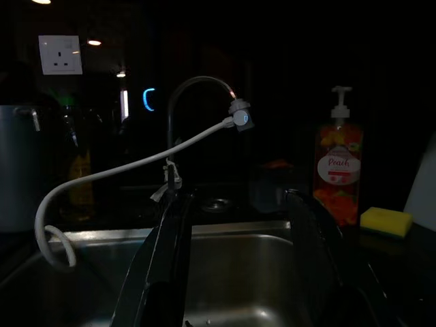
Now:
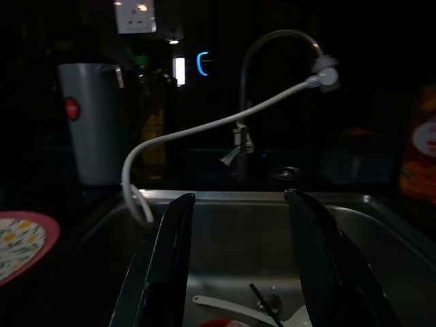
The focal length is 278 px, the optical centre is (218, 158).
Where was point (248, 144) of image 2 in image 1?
[176, 180]
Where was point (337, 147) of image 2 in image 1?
[259, 179]
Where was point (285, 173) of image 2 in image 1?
[215, 205]
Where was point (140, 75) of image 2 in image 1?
[65, 116]
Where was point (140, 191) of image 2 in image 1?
[65, 234]
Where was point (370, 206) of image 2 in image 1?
[291, 232]
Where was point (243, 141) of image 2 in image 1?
[171, 177]
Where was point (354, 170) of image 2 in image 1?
[276, 199]
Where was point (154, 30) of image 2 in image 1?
[81, 72]
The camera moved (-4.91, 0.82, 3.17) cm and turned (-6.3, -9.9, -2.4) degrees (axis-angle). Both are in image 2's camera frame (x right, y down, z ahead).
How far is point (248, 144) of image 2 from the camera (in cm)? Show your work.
Match in image 1: (176, 180)
Lens distortion: small
Corrected for the turn = (176, 180) rotated by (6.3, 9.9, 2.4) degrees = (224, 148)
Disparity in x = 224 − 248 = -24 px
Pixels from centre = 224 − 218 = 6 px
Depth = (focal length × move right − pixels from centre × move ahead) / disparity = (278 × (-4.91) − 6 × 3.17) / (-24) = (-1364.98 − 19.02) / (-24) = -1384 / (-24) = 57.7 cm
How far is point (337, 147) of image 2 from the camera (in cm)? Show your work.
Match in image 1: (259, 179)
Lens distortion: small
Corrected for the turn = (259, 179) rotated by (6.3, 9.9, 2.4) degrees = (309, 151)
Disparity in x = 309 − 337 = -28 px
Pixels from centre = 309 − 218 = 91 px
Depth = (focal length × move right − pixels from centre × move ahead) / disparity = (278 × (-4.91) − 91 × 3.17) / (-28) = (-1364.98 − 288.47) / (-28) = -1653.45 / (-28) = 59.1 cm
